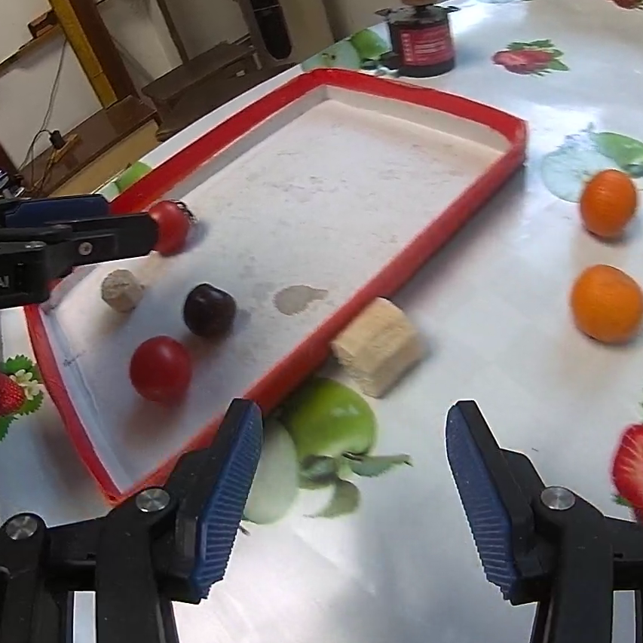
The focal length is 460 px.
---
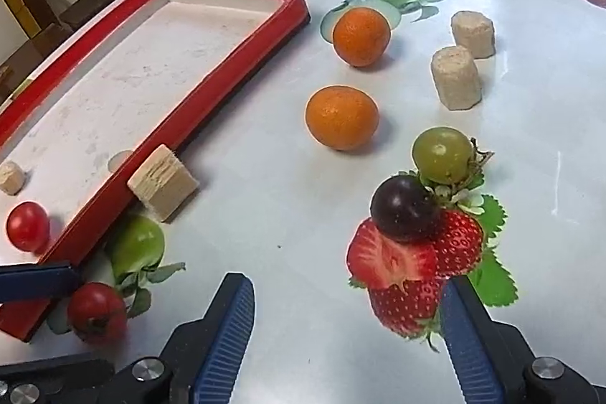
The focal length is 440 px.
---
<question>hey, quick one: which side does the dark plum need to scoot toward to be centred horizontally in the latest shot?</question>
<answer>left</answer>
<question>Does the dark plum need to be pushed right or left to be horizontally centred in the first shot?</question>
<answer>right</answer>
